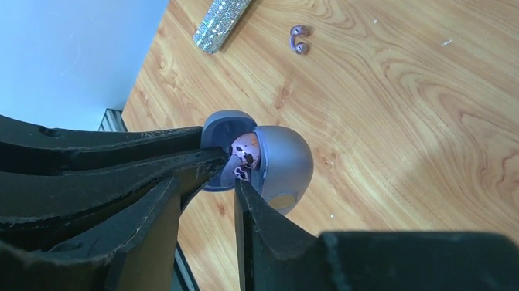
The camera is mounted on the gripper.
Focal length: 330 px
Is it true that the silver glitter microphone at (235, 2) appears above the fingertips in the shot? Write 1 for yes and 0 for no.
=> 1
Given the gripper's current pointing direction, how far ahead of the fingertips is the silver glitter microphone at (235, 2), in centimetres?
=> roughly 30.6 centimetres
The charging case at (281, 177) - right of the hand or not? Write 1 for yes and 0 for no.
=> 1
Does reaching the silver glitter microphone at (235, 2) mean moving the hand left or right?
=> right
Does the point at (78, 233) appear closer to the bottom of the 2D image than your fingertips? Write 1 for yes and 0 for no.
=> 1
